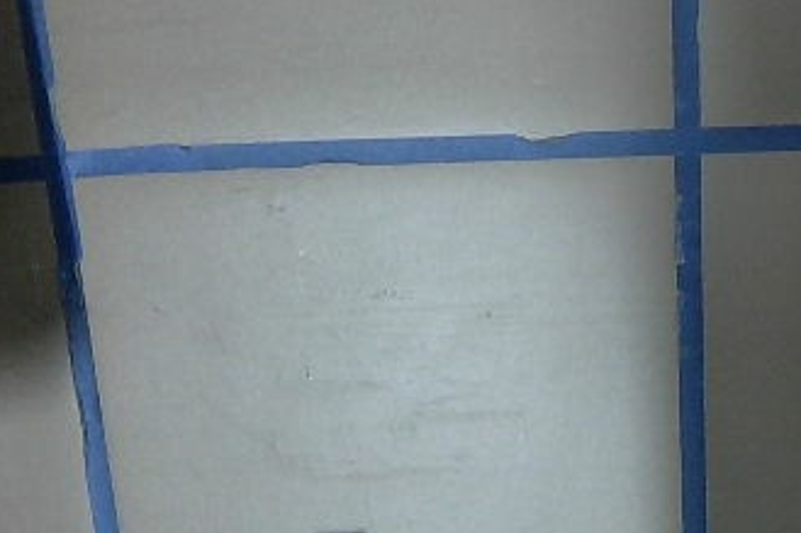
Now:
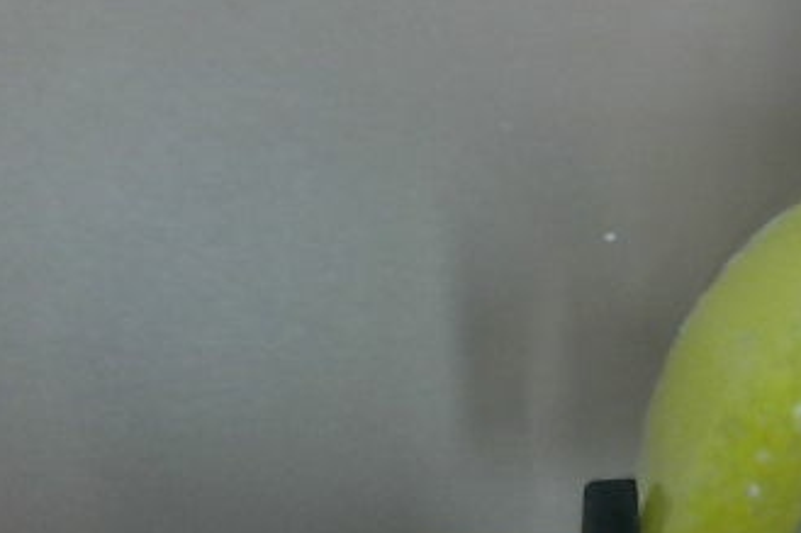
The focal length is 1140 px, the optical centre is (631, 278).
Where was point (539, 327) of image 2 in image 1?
out of view
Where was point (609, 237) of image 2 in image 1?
out of view
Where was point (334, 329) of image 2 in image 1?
out of view
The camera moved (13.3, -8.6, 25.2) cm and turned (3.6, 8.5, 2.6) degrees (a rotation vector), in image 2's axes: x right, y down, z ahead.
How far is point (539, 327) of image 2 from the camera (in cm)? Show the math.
Same point in image 1: out of view, so can't triangulate
Depth by eye ≈ 18.3 cm
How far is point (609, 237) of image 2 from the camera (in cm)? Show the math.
Same point in image 1: out of view, so can't triangulate
Depth by eye ≈ 18.3 cm
